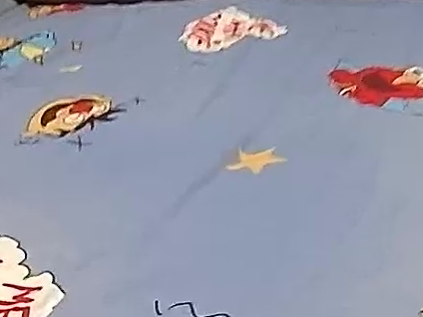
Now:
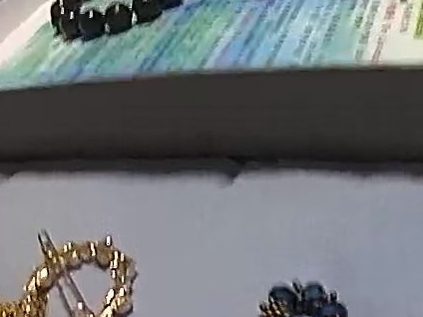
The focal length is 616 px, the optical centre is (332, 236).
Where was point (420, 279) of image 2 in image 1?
out of view
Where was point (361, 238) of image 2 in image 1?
out of view
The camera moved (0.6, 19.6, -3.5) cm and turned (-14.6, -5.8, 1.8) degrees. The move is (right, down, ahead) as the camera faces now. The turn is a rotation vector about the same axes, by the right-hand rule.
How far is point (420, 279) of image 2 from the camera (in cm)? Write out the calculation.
Same point in image 1: out of view, so can't triangulate
Depth by eye: about 15.4 cm
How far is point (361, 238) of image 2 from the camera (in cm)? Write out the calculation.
Same point in image 1: out of view, so can't triangulate
Depth by eye: about 16.6 cm
